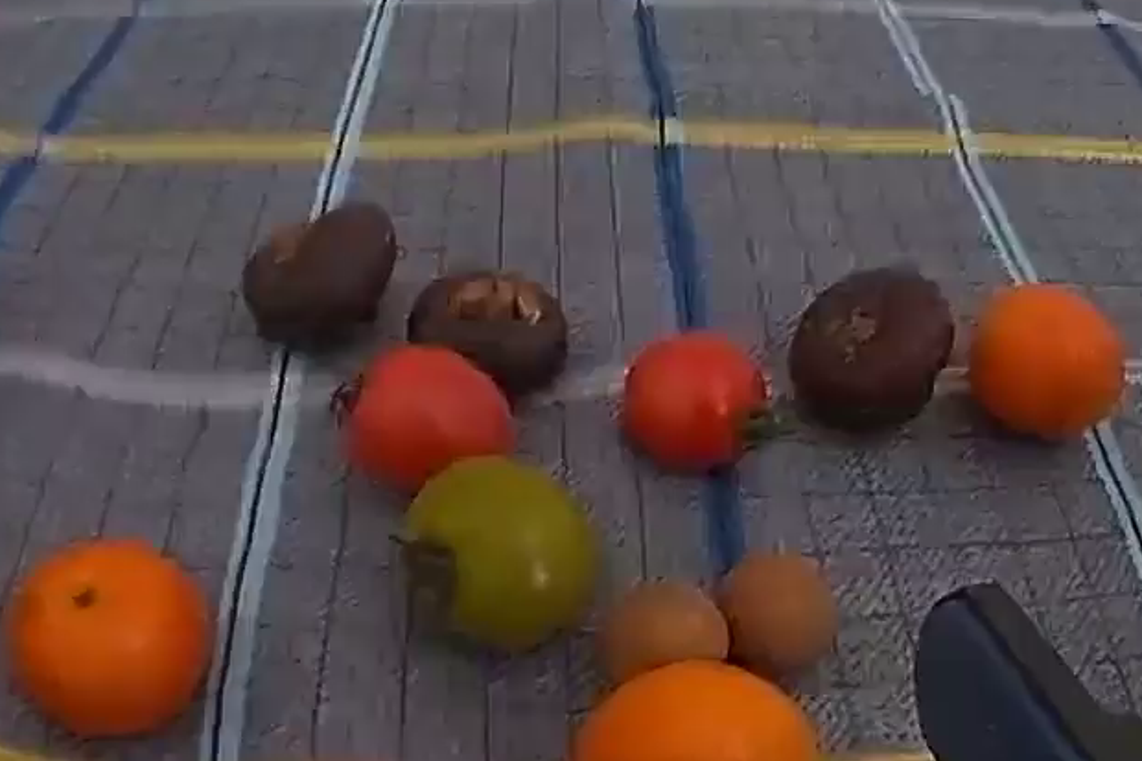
If a reach ended at the green fruit located at (503, 557) instead of the large orange located at (1047, 356), which way must the arm go to fix it, right or left? Answer: right
Scanning this photo from bottom to top, which of the large orange located at (1047, 356) or the green fruit located at (503, 557) do you reach last? Answer: the large orange
Sweeping across the picture rightward, which of the large orange located at (1047, 356) or the green fruit located at (503, 557) gets touched first? Answer: the green fruit
Plotting raw top-origin pixel (x, y) centers on a standard y-up chart, which point sits nearer the chart's bottom, the green fruit located at (503, 557) or the large orange located at (1047, 356)? Answer: the large orange
